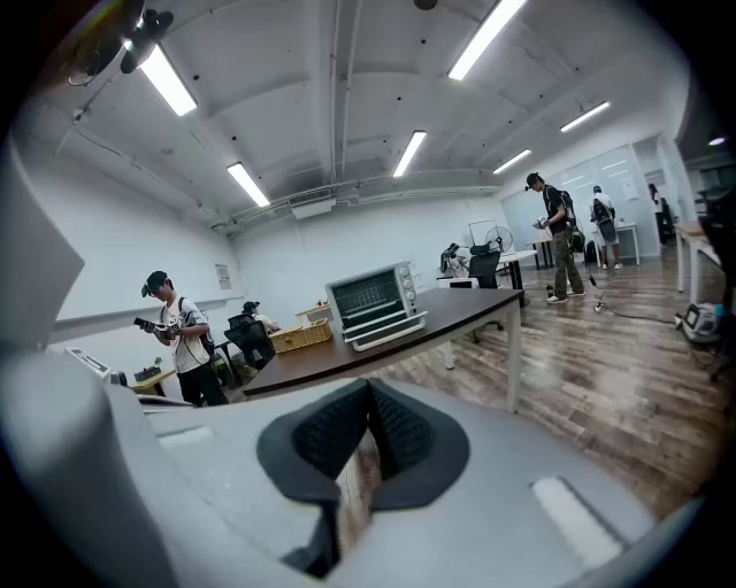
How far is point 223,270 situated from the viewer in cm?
311.7

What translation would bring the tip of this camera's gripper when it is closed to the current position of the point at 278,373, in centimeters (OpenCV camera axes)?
(-32.6, 24.3, 46.4)

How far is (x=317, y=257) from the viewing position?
4.069 meters

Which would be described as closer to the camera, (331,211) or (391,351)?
(391,351)

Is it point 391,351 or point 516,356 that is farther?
point 516,356

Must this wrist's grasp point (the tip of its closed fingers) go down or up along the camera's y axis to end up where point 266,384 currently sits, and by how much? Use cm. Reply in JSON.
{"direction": "down", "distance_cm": 25.1}

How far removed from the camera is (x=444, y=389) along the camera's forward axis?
3.922 feet

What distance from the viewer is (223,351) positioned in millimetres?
2231

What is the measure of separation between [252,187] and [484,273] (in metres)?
3.428

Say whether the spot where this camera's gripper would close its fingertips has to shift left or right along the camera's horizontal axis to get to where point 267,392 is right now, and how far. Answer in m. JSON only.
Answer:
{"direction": "left", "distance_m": 0.331}

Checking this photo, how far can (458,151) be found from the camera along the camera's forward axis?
3483 mm

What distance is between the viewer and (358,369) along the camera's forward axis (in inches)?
20.89

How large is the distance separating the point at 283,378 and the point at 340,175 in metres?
4.219

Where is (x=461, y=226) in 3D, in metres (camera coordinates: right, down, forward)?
(2.789, -2.029, 4.658)

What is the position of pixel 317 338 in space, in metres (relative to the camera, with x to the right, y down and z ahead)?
(-0.254, 0.220, 0.838)

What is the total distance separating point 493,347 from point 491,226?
5.092 meters

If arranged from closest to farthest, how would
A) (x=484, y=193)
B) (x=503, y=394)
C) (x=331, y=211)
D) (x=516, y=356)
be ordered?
(x=516, y=356)
(x=503, y=394)
(x=331, y=211)
(x=484, y=193)

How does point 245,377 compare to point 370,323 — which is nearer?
point 370,323

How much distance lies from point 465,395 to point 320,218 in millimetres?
4414

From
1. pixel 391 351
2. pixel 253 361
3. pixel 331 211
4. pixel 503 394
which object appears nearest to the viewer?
pixel 391 351

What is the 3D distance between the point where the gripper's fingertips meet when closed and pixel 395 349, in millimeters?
466

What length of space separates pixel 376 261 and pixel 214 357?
3732 mm

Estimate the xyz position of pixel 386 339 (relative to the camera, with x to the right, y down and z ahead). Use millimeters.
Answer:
(65, 160, 602)

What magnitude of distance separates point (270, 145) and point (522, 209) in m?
6.461

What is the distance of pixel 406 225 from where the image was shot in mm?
4395

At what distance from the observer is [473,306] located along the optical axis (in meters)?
0.678

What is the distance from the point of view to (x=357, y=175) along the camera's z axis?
3762 millimetres
